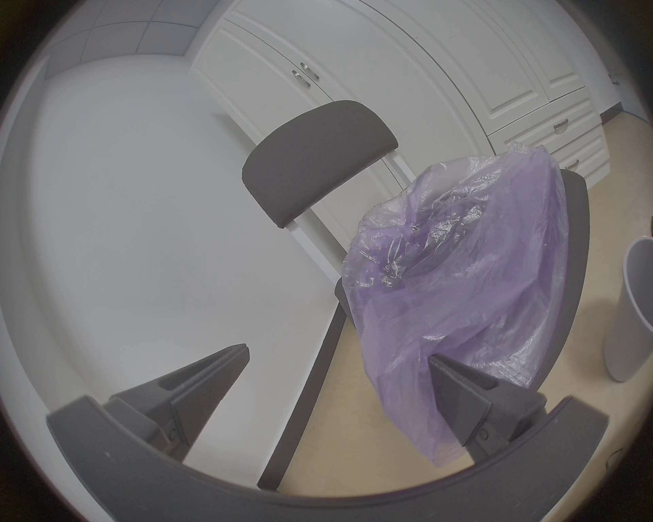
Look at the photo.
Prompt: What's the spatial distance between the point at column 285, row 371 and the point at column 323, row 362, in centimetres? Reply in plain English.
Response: The point at column 323, row 362 lies at a distance from the point at column 285, row 371 of about 20.7 centimeters.

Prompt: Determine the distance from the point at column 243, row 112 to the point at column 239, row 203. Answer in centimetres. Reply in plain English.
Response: distance from the point at column 243, row 112 to the point at column 239, row 203 is roughly 45.8 centimeters

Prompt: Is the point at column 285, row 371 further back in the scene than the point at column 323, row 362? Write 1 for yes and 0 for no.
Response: 0

